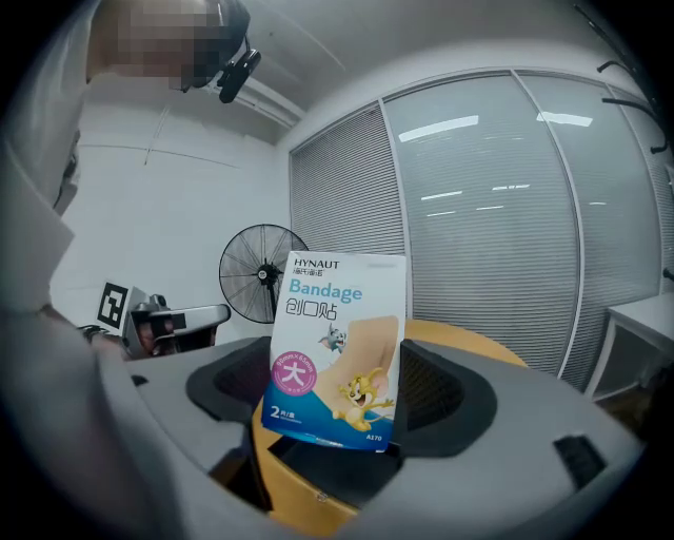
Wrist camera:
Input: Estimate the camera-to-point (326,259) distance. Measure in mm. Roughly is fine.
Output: 104 mm.
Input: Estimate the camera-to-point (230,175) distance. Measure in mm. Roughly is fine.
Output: 1251 mm.
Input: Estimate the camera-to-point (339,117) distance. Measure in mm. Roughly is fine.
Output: 1085 mm.
